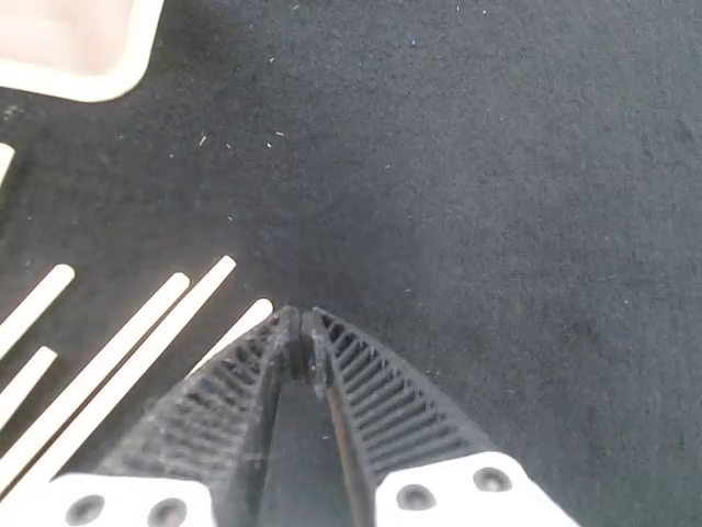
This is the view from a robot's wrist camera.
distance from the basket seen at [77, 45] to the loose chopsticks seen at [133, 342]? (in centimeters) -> 10.2 centimeters
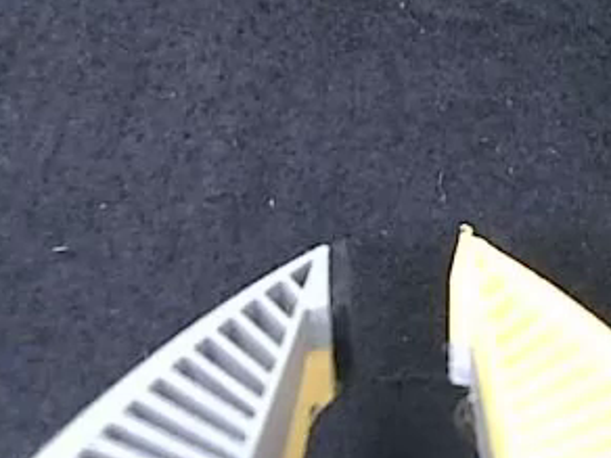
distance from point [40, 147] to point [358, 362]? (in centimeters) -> 6.1 centimeters
